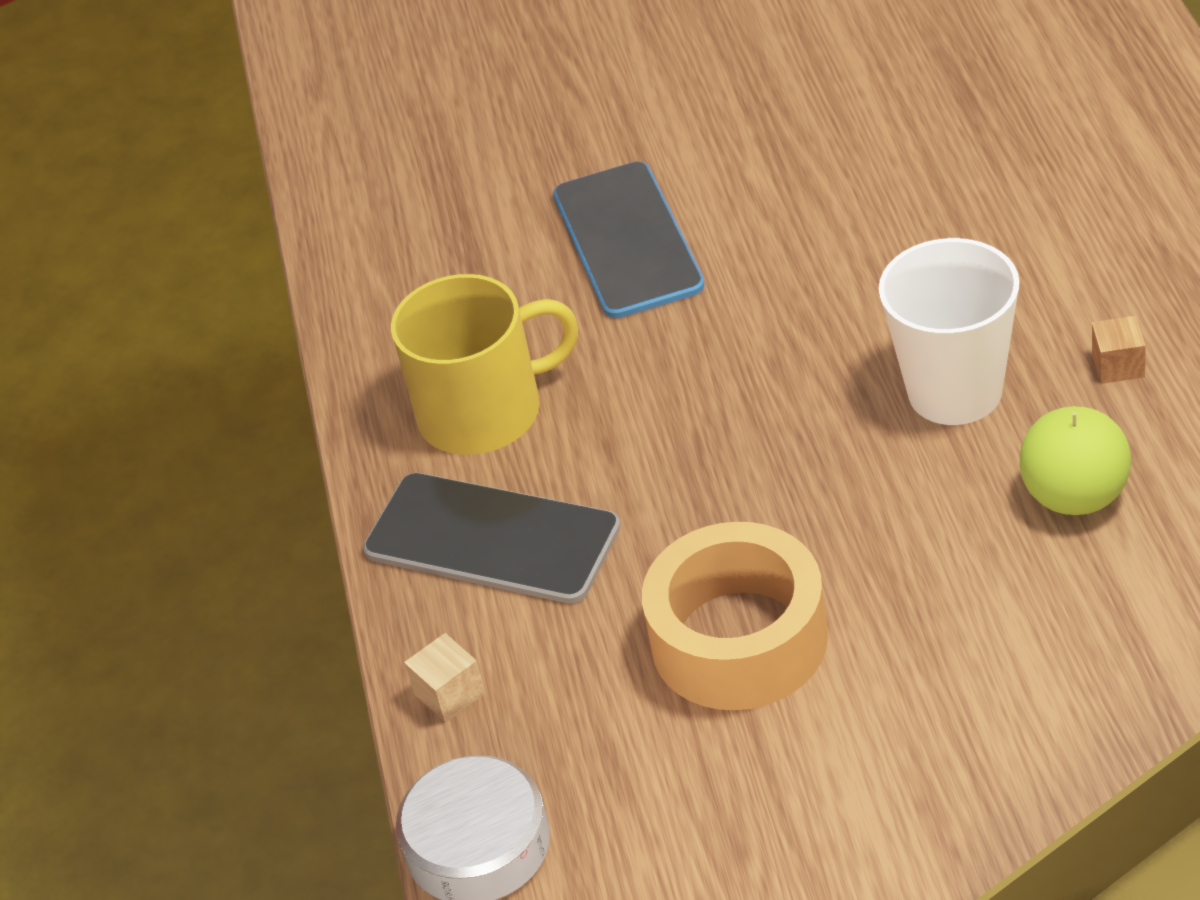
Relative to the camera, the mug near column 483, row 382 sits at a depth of 1.63 metres.
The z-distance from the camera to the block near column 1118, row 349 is 1.62 metres.
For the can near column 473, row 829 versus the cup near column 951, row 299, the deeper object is the cup.
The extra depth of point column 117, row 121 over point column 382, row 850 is 0.95 metres.
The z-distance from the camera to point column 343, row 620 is 2.84 metres.
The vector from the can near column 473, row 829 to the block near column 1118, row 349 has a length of 0.53 metres.
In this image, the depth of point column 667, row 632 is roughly 1.48 metres.
